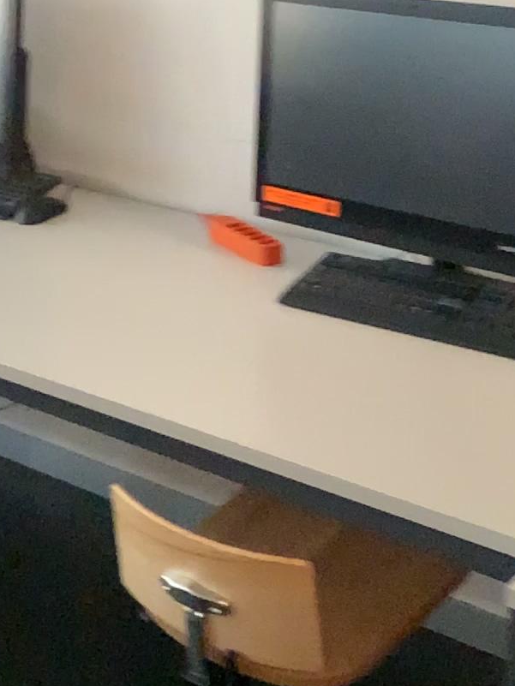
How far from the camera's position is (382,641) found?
1.88 m

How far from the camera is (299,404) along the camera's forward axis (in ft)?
6.20

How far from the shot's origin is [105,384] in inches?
75.9

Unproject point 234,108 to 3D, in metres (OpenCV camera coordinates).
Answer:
(-0.04, -0.43, 2.52)

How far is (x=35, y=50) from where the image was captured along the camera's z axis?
279 cm

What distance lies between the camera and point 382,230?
2.30 metres

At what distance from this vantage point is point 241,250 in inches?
94.4

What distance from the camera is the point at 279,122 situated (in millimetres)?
2213

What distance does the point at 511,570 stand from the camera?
1.55m

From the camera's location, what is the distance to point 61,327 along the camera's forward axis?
7.00 feet
